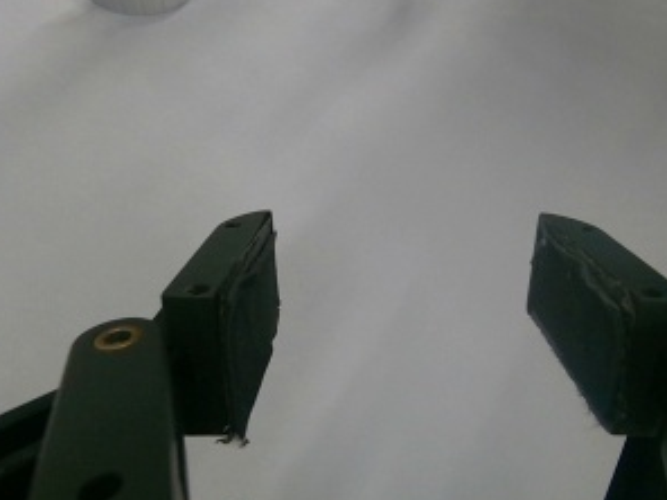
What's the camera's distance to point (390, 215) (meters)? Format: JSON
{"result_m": 0.231}
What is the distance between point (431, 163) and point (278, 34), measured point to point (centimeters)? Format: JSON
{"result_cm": 11.1}
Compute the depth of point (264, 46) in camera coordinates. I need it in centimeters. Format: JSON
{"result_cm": 26.7}
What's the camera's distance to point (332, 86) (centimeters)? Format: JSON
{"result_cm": 26.0}
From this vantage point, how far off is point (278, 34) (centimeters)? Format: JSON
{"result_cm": 27.2}
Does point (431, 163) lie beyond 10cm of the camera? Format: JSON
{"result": true}
